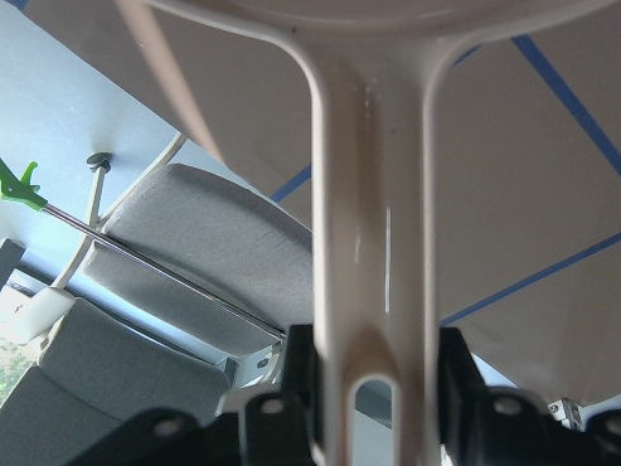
Give the depth of point (334, 44) relative to the camera. (Unit: centimetres) Round it. Write numbers in words.

Fourteen centimetres.

Is point (367, 187) more distant from the camera than 6.1 centimetres? (yes/no)

Yes.

Depth reading at point (620, 462) in centimetres? Round it. Write numbers in words.

Ten centimetres.

Could you work out the distance between point (576, 168) and point (334, 44) in centimetres? Round it. Write numbers in words.

Thirty-six centimetres.

